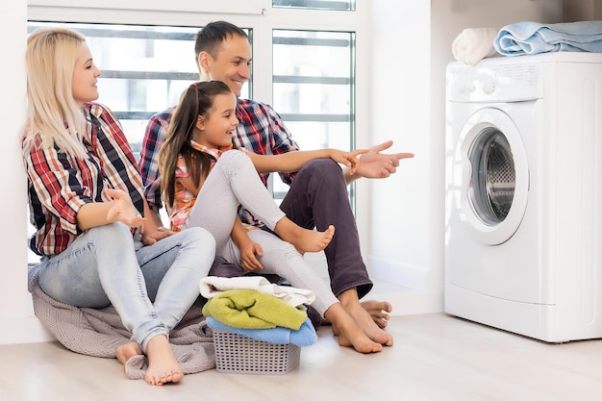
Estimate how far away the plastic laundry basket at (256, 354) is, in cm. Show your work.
Edges: (214, 349), (298, 366)
Actual size ≈ 20.9 cm
Size in the image = √((298 − 214)² + (366 − 349)²) = 86 px
Focal length ≈ 860 px
Distance from the camera = focal length × actual size ÷ size in the image = 860 × 20.9 ÷ 86 = 209.0 cm
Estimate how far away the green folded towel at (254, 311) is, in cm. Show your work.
Edges: (202, 309), (305, 310)
Actual size ≈ 24.4 cm
Size in the image = √((305 − 202)² + (310 − 309)²) = 103 px
Distance from the camera = focal length × actual size ÷ size in the image = 860 × 24.4 ÷ 103 = 203.7 cm
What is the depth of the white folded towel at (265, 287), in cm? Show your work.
Edges: (199, 284), (315, 295)
Actual size ≈ 28.5 cm
Size in the image = √((315 − 199)² + (295 − 284)²) = 117 px
Distance from the camera = focal length × actual size ÷ size in the image = 860 × 28.5 ÷ 117 = 209.5 cm
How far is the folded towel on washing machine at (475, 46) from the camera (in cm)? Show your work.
Edges: (451, 52), (496, 52)
Actual size ≈ 14.0 cm
Size in the image = 496 − 451 = 45 px
Distance from the camera = focal length × actual size ÷ size in the image = 860 × 14.0 ÷ 45 = 267.6 cm
